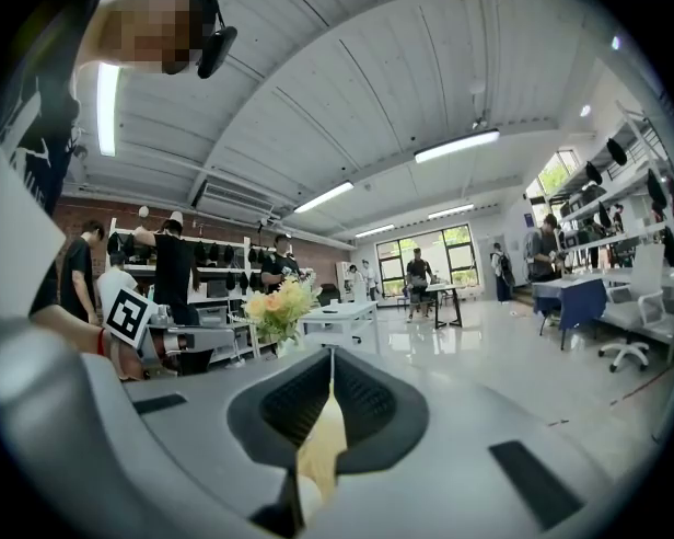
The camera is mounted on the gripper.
how far behind the surface at (x=473, y=337), depth-wise, is the surface at (x=370, y=226)? In centimetres, please. No need to be exact. Use a full sentence.
The distance from the camera to the surface at (x=370, y=226) minus the distance to the surface at (x=473, y=337) comes out to 294 centimetres.
dist the surface at (x=410, y=157) to the surface at (x=473, y=337)? In centimetres, please. No need to be exact. Use a full sentence.
The 3D distance between the surface at (x=410, y=157) and the surface at (x=473, y=337) comes to 288 centimetres.
What's the depth to the surface at (x=209, y=220)? In centimetres, please. No need to be exact. Use a full sentence.
Looking through the camera, the surface at (x=209, y=220) is about 264 centimetres away.
Can you tell how far the surface at (x=479, y=232) is from the camera? In centimetres, please. No need to be exact. Use a full sentence.
The distance between the lens and the surface at (x=479, y=232) is 416 centimetres.
